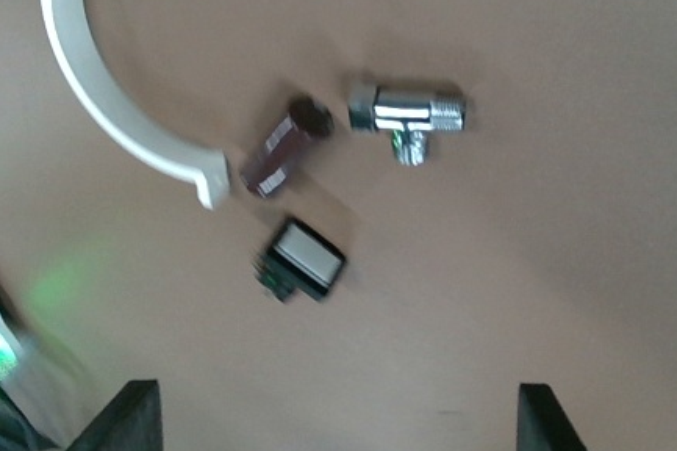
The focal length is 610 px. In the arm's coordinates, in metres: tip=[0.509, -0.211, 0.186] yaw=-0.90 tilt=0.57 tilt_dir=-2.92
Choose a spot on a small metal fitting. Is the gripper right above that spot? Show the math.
Small metal fitting: pixel (411, 116)
Where the gripper would land: (446, 121)
Offset right in the image ≈ -0.017 m
Offset up in the image ≈ 0.002 m
Image right, in the arm's axes = (cos(yaw), sin(yaw)) = (cos(-0.90), sin(-0.90)) = (0.622, -0.783)
Image up, in the arm's axes = (-sin(yaw), cos(yaw)) = (0.783, 0.622)
Move = offset right × image right + offset up × image up = -0.017 × (0.622, -0.783) + 0.002 × (0.783, 0.622) = (-0.009, 0.015) m
Target = tip + move = (0.509, -0.211) + (-0.009, 0.015) = (0.500, -0.196) m
Distance to move = √((-0.009)² + 0.015²) = 0.017 m
Lined up (within 0.02 m)? 0.017 < 0.02, so yes
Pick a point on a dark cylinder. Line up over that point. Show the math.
Dark cylinder: pixel (304, 126)
Where the gripper would land: (446, 121)
Offset right in the image ≈ -0.074 m
Offset up in the image ≈ -0.008 m
Image right, in the arm's axes = (cos(yaw), sin(yaw)) = (cos(-0.90), sin(-0.90)) = (0.622, -0.783)
Image up, in the arm's axes = (-sin(yaw), cos(yaw)) = (0.783, 0.622)
Move = offset right × image right + offset up × image up = -0.074 × (0.622, -0.783) + (-0.008) × (0.783, 0.622) = (-0.052, 0.053) m
Target = tip + move = (0.509, -0.211) + (-0.052, 0.053) = (0.457, -0.158) m
Distance to move = √((-0.052)² + 0.053²) = 0.074 m
Already lined up (within 0.02 m)? 0.074 ≥ 0.02, so no
